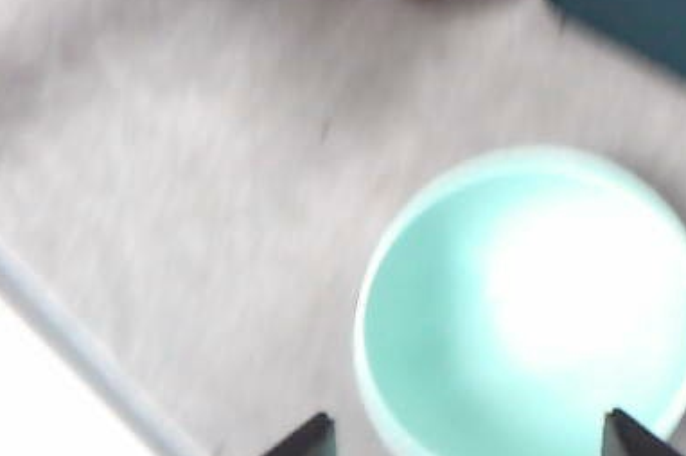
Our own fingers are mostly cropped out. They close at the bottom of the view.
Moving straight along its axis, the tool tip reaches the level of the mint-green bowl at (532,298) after 19.9 cm.
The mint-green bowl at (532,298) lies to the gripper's right.
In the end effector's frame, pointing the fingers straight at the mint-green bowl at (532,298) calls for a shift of 2.7 cm right and 7.0 cm down.
